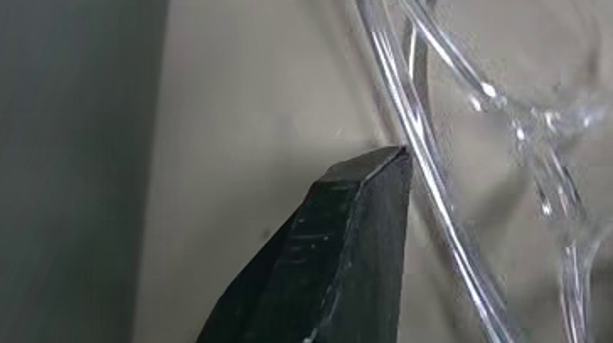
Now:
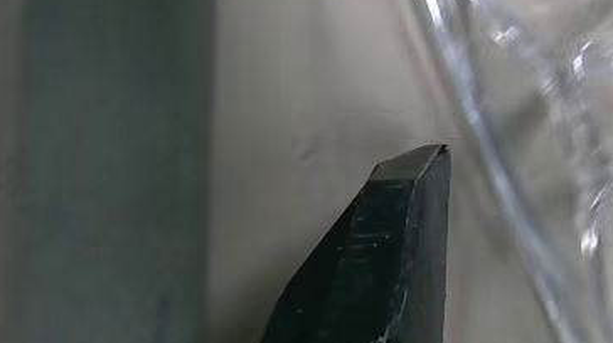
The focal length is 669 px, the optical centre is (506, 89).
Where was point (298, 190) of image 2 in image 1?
hidden
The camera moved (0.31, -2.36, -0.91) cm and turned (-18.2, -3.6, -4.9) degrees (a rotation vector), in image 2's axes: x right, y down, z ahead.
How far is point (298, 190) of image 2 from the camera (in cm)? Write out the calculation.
Same point in image 1: hidden, so can't triangulate
Estimated depth ≈ 12.1 cm
